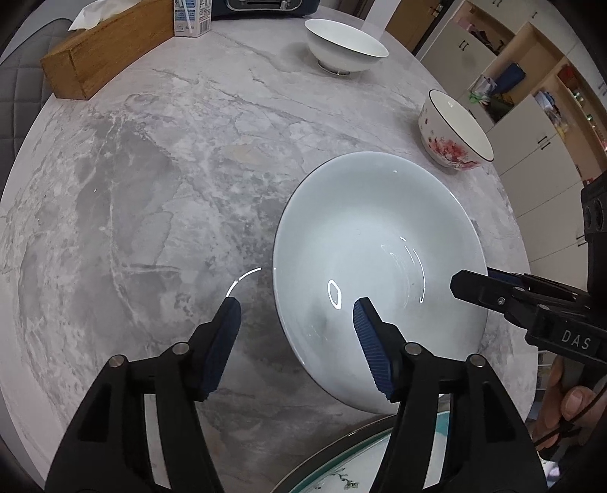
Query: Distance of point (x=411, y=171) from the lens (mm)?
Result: It's roughly 153 mm from the lens.
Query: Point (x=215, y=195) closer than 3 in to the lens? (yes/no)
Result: no
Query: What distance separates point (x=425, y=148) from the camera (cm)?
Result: About 27.2 cm.
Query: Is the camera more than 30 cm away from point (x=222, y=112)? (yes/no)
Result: no
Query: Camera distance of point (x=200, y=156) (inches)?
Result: Roughly 7.8 in.
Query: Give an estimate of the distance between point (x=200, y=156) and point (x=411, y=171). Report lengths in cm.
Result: They're about 18.5 cm apart.
